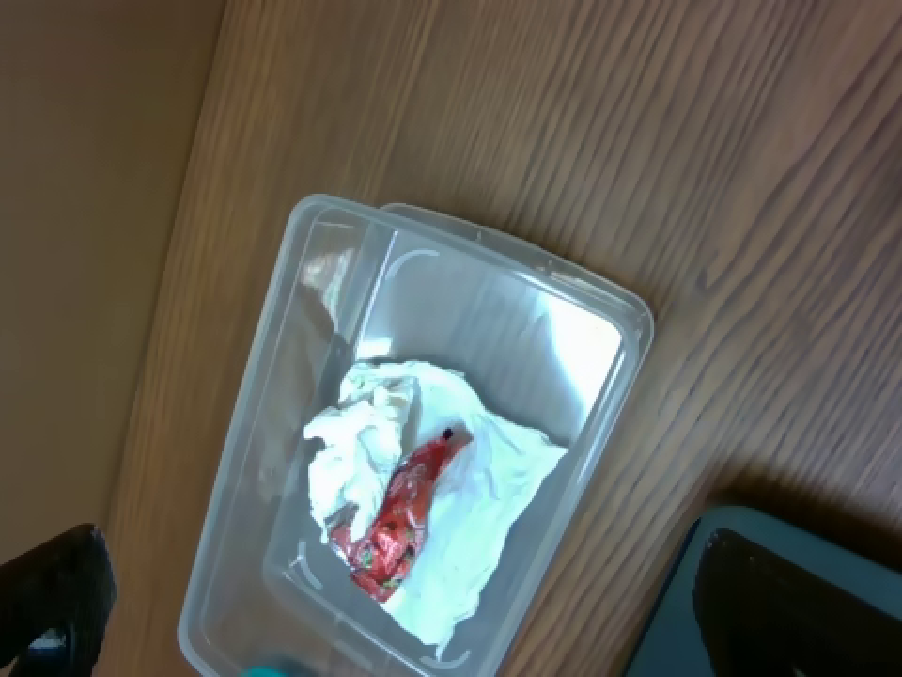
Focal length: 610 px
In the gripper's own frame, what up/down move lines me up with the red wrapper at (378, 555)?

down by 9.2 in

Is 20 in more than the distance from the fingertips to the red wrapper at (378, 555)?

yes

